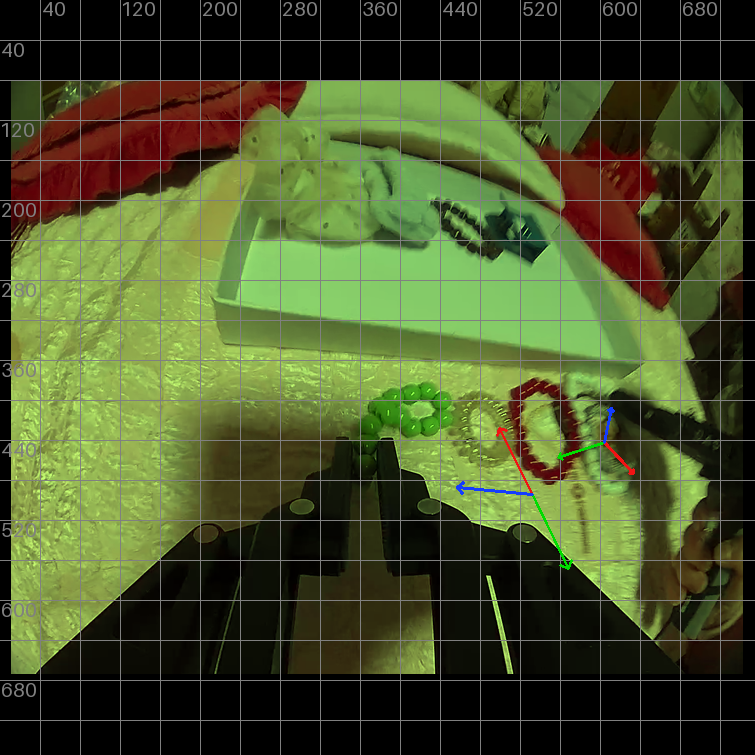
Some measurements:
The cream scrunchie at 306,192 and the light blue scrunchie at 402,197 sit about 2 in from each other.
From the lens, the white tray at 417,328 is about 6 in away.
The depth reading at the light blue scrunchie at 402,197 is 7 in.
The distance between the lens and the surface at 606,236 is 14 in.
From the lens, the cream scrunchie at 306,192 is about 6 in away.
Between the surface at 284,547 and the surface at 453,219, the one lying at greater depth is the surface at 453,219.
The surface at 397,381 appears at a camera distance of 6 in.
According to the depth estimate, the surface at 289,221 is 7 in from the camera.
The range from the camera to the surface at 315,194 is 7 in.
